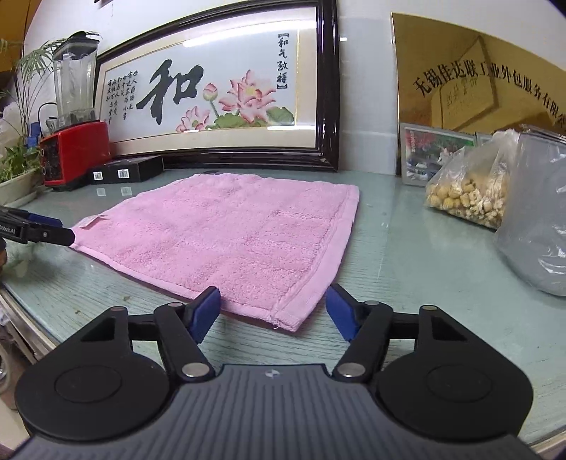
- shallower of the point at (161, 261) and the point at (103, 201): The point at (161, 261)
- the point at (285, 68) z distance from camera: 50.6cm
- distance from camera to the point at (63, 206): 41.5cm
